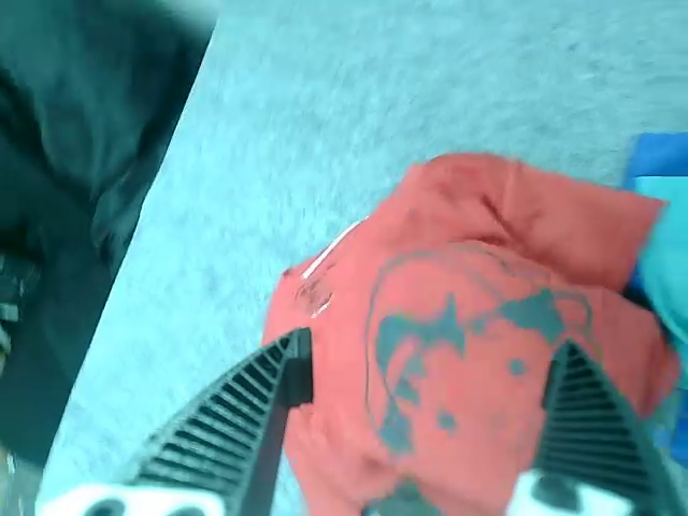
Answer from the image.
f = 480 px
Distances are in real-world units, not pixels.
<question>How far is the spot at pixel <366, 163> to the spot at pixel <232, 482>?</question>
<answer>31.7 centimeters</answer>
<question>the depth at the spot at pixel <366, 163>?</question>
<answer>37.7 centimeters</answer>
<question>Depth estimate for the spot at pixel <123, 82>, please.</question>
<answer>49.4 centimeters</answer>
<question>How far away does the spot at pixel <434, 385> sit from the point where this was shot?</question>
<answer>23.9 centimeters</answer>
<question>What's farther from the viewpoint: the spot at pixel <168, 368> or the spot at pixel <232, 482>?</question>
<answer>The spot at pixel <168, 368></answer>
